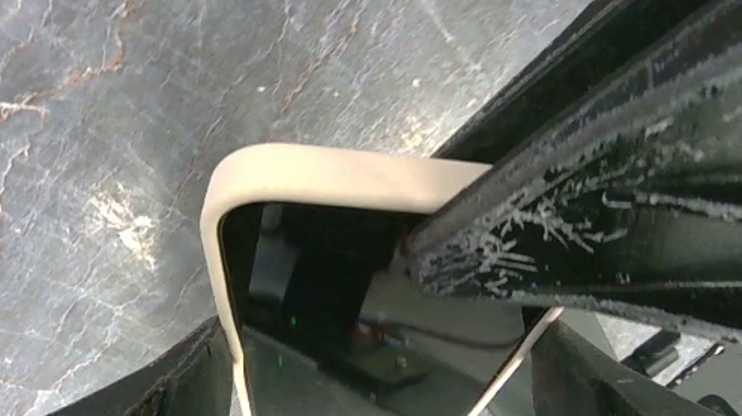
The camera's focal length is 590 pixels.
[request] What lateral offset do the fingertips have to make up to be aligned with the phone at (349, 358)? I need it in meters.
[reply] Left: 0.009 metres.
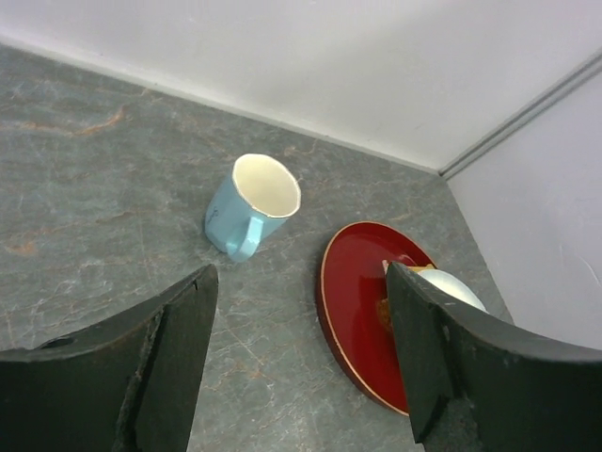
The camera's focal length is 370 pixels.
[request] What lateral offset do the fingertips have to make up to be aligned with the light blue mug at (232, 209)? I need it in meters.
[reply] Left: 0.075 metres.
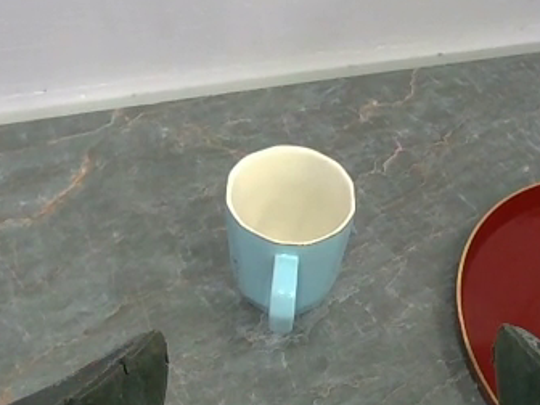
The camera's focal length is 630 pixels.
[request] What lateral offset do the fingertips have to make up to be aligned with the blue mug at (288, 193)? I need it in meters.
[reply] Left: 0.033 metres.
